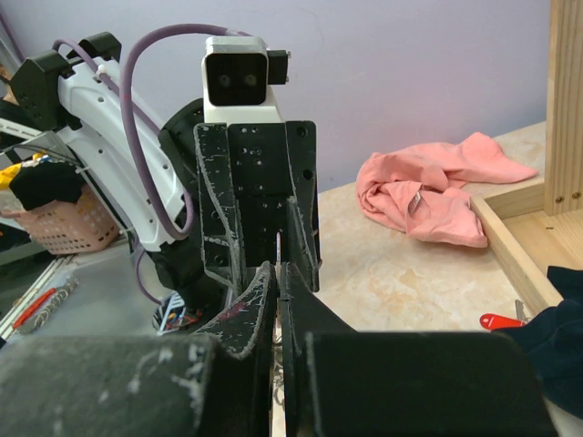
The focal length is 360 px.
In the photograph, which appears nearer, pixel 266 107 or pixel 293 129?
pixel 293 129

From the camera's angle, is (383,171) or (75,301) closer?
(383,171)

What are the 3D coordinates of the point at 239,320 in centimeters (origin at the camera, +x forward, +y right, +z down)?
(8.6, -1.3, 2.4)

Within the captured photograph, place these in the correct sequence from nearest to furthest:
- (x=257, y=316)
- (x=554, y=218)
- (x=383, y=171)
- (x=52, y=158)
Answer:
(x=257, y=316), (x=554, y=218), (x=383, y=171), (x=52, y=158)

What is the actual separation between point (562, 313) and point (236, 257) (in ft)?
1.030

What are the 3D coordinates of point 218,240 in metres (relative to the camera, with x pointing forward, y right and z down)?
(0.235, -0.048, 0.013)

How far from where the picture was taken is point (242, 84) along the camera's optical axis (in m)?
0.248

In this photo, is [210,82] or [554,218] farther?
[554,218]

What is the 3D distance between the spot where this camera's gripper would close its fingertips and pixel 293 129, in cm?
12.3

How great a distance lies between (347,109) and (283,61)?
1.757 ft

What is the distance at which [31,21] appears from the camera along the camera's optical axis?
65.9 centimetres

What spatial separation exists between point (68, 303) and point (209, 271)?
2.312ft

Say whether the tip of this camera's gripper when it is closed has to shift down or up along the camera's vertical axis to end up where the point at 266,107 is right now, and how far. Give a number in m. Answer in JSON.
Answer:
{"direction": "up", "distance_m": 0.103}

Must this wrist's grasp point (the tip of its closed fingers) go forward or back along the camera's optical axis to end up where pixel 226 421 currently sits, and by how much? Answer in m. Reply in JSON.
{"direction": "back", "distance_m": 0.113}

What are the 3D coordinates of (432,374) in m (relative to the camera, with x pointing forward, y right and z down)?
(0.032, 0.013, 0.014)

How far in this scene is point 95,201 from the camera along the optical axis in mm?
905

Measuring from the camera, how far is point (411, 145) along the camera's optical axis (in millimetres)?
791

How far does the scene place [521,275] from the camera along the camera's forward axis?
0.397m

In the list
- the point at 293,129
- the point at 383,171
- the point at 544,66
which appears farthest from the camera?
the point at 544,66

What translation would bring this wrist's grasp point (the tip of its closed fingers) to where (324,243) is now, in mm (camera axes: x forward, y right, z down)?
(493, 64, 19)

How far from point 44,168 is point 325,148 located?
63.8 cm

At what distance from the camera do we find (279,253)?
0.244 m

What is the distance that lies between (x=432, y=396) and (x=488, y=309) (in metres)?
0.460

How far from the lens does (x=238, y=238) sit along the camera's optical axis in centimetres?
19.0

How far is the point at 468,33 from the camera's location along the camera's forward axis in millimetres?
675

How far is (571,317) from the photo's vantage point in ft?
1.018

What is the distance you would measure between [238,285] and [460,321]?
0.343m
